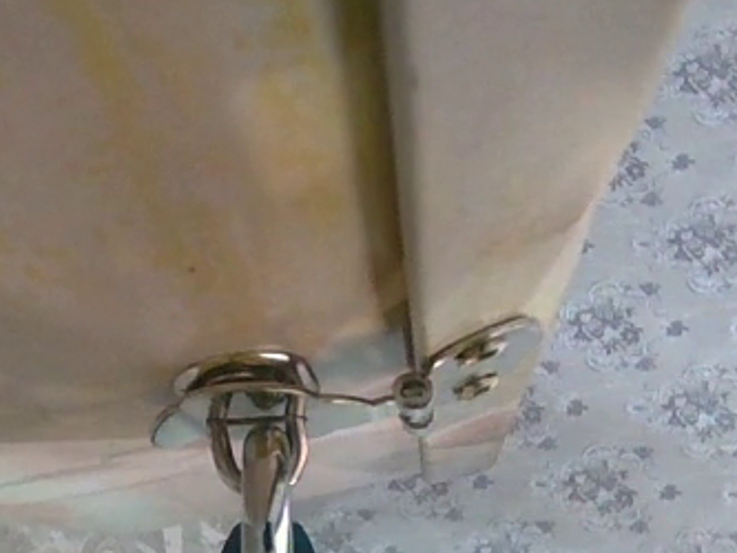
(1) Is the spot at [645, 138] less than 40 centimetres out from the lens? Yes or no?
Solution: no
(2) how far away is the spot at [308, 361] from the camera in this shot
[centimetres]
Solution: about 9.1 centimetres
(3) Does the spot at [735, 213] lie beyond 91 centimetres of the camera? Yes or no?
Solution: no
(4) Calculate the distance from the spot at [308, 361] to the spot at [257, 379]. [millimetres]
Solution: about 7 millimetres
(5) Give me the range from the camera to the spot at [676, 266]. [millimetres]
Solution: about 643 millimetres
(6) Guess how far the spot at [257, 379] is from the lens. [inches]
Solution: about 3.4 inches
